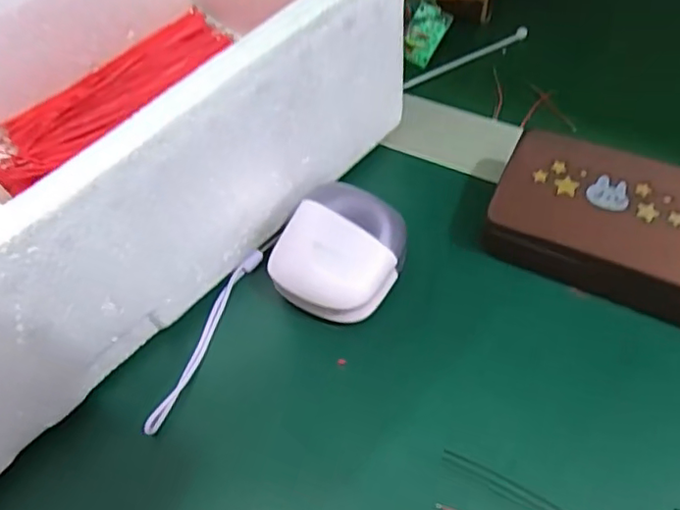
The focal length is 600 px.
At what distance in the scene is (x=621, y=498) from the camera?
0.774 feet

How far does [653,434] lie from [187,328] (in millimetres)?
208

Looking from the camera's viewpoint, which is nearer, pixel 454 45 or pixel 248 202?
pixel 248 202

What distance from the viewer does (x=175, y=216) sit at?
9.38 inches

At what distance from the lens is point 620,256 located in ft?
0.829

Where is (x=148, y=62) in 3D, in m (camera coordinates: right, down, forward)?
(-0.112, -0.113, 0.351)

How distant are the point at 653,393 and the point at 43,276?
24.3cm

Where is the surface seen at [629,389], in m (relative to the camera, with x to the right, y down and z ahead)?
(0.123, 0.057, 0.254)

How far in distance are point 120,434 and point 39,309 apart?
0.077m

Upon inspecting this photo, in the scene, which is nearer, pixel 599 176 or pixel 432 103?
pixel 599 176

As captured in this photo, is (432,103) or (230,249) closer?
(230,249)

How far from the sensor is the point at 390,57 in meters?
0.285

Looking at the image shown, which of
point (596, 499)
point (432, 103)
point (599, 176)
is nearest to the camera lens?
point (596, 499)

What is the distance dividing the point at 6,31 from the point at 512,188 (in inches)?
10.01

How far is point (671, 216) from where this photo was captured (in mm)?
254

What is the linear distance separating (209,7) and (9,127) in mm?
135

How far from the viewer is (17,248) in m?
0.187

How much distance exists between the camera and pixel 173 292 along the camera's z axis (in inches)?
10.47

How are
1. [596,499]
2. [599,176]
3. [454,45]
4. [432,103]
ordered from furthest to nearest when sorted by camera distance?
[454,45] → [432,103] → [599,176] → [596,499]

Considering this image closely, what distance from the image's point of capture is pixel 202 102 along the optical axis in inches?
8.37

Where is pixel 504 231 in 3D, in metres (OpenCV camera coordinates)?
(0.075, -0.010, 0.271)

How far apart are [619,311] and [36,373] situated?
24.6cm

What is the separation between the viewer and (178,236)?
247mm
